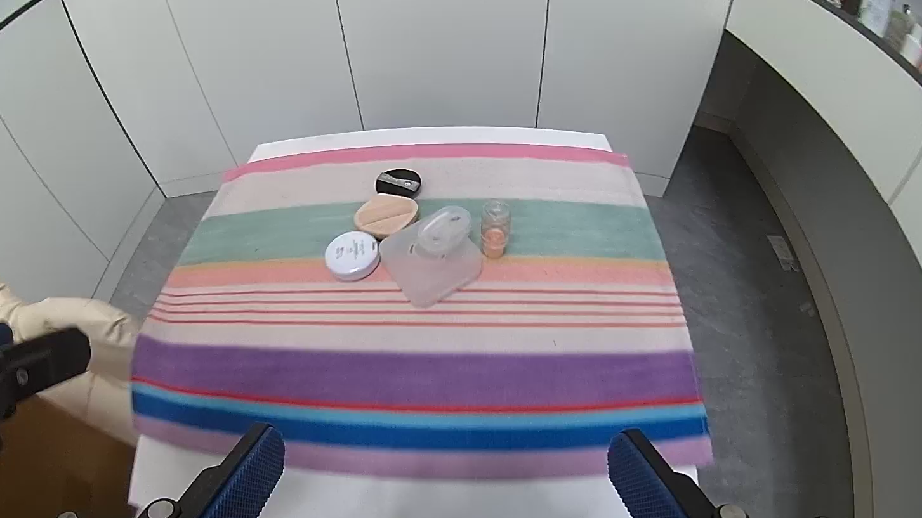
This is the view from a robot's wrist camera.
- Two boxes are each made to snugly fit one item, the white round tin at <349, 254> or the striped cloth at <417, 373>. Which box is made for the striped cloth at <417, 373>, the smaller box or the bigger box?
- the bigger box
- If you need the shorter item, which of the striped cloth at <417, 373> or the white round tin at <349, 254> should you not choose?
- the striped cloth
